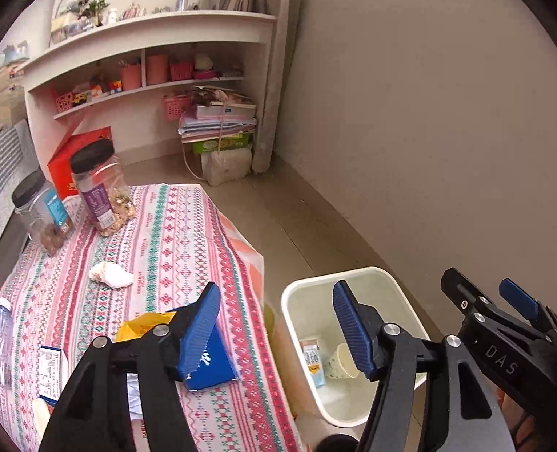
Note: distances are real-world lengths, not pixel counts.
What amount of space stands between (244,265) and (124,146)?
1.136 metres

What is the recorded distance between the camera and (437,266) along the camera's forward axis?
1.538 ft

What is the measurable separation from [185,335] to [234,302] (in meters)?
0.243

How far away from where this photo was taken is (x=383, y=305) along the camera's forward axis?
372 millimetres

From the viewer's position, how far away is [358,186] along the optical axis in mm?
676

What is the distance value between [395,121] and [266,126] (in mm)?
551

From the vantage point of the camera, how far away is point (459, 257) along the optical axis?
0.411 m

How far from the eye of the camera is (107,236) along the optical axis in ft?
1.161

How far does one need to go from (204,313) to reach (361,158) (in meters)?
0.666

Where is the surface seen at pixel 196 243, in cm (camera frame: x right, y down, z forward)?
(-14.0, 3.0, 36.5)

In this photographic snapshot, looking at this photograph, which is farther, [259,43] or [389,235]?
[259,43]

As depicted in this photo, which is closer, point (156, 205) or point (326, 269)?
point (156, 205)

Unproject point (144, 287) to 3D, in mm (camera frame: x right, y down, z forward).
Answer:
(-208, 94, 292)

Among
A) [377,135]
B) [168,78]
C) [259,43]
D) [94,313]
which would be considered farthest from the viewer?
[168,78]

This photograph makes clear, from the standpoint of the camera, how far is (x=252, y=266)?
16.74 inches

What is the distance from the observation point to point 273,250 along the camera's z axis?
2.412ft

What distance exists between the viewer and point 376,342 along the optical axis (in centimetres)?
6.9

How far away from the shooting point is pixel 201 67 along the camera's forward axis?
0.789 meters

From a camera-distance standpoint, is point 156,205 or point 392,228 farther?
point 392,228

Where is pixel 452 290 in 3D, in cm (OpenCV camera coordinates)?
(11.3, 4.1, 10.8)

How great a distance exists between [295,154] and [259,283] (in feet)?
2.242

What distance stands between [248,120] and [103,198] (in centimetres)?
71.1

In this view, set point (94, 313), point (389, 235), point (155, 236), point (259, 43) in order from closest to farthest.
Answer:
1. point (94, 313)
2. point (155, 236)
3. point (389, 235)
4. point (259, 43)
